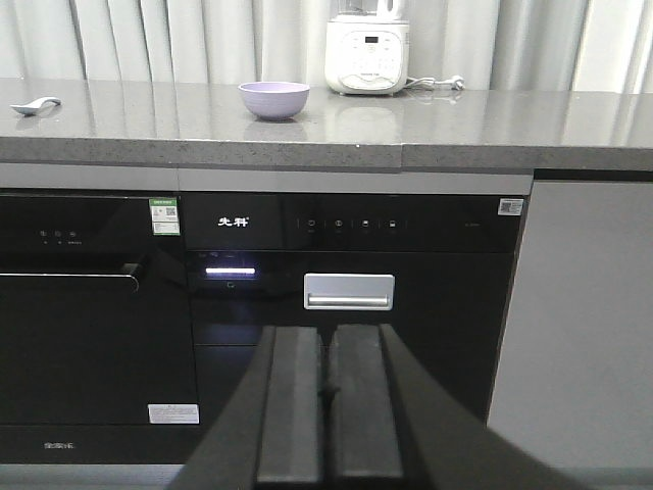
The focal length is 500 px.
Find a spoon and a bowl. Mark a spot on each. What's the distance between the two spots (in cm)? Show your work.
Spoon: pixel (35, 106), depth ≈ 94.7 cm
Bowl: pixel (275, 101), depth ≈ 91.3 cm
Gap across the image ≈ 45.0 cm
Depth gap = 94.7 − 91.3 = 3.4 cm
Total distance = √(gap across the image² + depth gap²) = √(45.0² + 3.4²) = 45.1 cm
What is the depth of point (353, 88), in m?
1.223
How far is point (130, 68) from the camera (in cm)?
138.2
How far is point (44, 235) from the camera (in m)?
0.869
